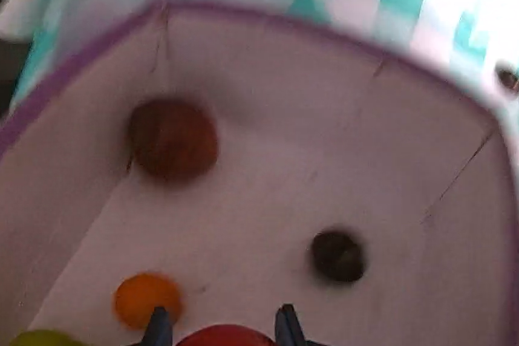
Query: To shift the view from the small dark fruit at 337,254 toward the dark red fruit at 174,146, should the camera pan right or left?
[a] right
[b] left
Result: [b] left
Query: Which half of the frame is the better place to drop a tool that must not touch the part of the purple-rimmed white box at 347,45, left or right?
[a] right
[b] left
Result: [b] left
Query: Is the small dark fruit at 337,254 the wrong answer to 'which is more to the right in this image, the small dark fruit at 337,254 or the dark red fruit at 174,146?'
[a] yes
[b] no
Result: [b] no
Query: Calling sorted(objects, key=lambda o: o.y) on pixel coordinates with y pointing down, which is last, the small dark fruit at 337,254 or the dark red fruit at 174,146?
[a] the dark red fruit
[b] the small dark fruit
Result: [b] the small dark fruit
